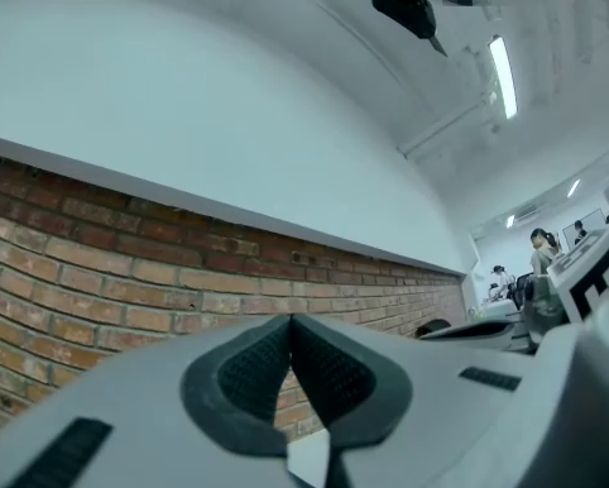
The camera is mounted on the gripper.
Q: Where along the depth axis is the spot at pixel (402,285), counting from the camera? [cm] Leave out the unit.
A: 116.7
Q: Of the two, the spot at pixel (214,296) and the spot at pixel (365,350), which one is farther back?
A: spot at pixel (214,296)
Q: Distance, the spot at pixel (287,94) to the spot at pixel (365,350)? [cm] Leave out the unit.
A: 111.6
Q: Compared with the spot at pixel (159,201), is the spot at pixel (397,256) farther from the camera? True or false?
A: true
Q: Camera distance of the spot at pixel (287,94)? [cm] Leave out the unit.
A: 81.8
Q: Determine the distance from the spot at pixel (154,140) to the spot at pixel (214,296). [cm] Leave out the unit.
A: 42.6
